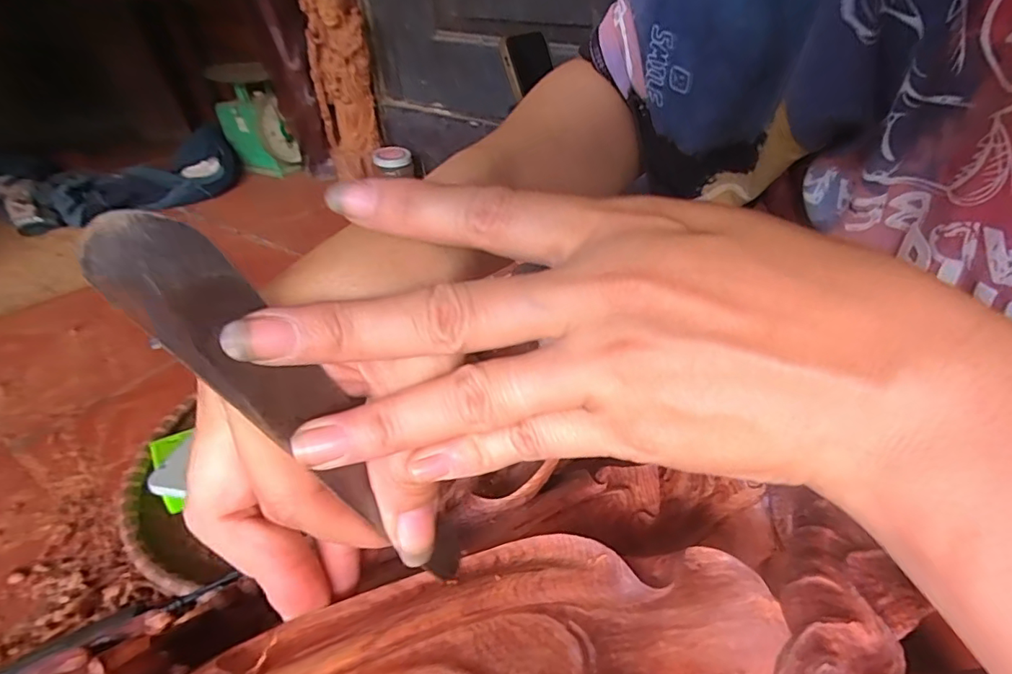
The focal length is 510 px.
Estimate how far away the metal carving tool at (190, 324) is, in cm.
14.0
